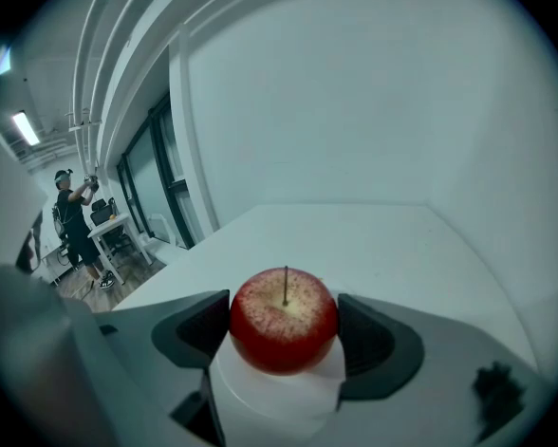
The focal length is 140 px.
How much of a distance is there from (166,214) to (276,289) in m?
2.06

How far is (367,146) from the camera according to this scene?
13.39 inches

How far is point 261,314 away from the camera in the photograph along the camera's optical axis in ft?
0.23

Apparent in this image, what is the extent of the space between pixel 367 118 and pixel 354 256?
14.92 inches

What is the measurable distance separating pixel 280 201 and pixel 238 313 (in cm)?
48.0

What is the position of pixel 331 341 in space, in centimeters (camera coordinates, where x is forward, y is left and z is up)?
(6.9, -3.1, -7.1)

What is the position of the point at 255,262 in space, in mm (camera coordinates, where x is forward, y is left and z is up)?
(254, 42, -71)

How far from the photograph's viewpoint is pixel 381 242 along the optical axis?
0.777ft

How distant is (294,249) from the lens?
0.27m

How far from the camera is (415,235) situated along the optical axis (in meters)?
0.23

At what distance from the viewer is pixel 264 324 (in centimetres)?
6.6

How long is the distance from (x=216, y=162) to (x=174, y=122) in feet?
1.09

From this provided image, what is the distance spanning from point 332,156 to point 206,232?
725mm

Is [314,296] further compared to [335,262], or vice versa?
[335,262]

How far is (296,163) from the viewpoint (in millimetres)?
449

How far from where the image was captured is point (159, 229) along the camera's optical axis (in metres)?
1.86

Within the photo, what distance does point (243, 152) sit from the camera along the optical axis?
504 millimetres

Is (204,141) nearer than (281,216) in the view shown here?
No

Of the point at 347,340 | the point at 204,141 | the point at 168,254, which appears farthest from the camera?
the point at 168,254

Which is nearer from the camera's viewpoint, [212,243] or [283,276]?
[283,276]

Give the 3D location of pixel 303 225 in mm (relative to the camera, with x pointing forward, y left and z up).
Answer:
(346, -59, -5)

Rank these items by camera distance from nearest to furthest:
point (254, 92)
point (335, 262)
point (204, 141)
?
1. point (335, 262)
2. point (254, 92)
3. point (204, 141)

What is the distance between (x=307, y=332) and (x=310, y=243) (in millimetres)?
222
